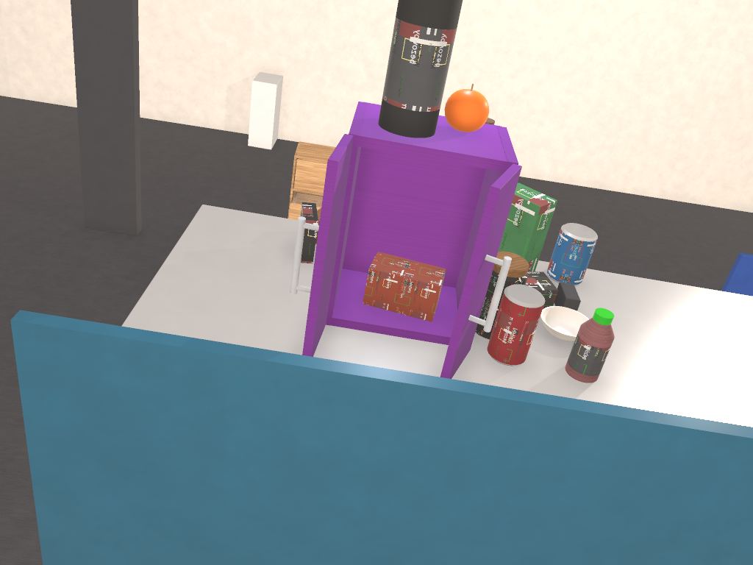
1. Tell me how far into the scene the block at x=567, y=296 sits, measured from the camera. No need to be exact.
1.3 metres
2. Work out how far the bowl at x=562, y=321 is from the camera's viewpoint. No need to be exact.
1.3 metres
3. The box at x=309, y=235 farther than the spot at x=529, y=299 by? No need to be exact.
0.2 metres
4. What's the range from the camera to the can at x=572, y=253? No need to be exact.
1.4 metres
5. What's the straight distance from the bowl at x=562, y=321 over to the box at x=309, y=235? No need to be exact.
0.5 metres
